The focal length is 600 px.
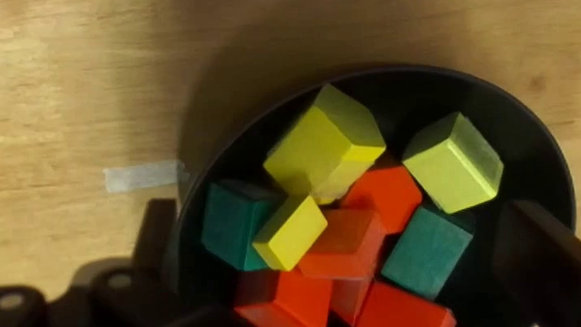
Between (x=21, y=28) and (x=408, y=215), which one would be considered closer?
(x=21, y=28)

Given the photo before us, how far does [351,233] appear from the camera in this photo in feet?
0.881

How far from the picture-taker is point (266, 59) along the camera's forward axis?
279 millimetres

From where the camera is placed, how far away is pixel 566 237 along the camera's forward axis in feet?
0.462

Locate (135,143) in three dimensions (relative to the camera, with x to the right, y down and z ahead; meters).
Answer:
(-0.075, -0.010, 0.283)

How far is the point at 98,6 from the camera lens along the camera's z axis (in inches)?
10.09

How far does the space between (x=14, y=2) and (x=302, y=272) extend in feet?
0.574

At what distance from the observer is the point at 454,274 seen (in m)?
0.314

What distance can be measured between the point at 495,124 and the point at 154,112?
153mm

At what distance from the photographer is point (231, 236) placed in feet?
0.866

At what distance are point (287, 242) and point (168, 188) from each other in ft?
0.254

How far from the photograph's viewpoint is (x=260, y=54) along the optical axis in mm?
278

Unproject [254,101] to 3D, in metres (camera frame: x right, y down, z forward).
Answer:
(-0.018, -0.030, 0.286)

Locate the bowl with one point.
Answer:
(428, 89)

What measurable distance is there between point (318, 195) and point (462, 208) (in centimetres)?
6.6

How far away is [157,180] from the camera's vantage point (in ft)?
0.962

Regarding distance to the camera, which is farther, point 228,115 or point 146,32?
point 228,115
